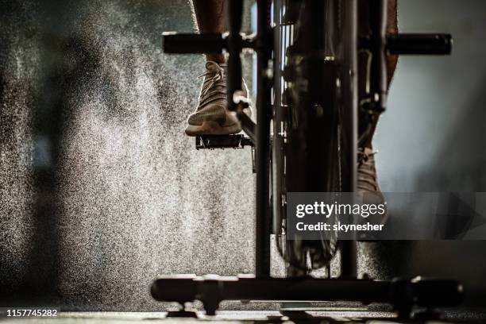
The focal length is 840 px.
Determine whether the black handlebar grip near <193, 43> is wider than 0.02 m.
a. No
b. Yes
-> b.
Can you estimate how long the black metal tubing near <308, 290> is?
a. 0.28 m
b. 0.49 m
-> b.
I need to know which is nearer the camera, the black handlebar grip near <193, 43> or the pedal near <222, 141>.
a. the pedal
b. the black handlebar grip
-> b.
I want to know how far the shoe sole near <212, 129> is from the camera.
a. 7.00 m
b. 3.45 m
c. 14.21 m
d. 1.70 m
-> d.
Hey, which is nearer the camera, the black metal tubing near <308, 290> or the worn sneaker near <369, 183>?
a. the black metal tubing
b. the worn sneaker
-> a.
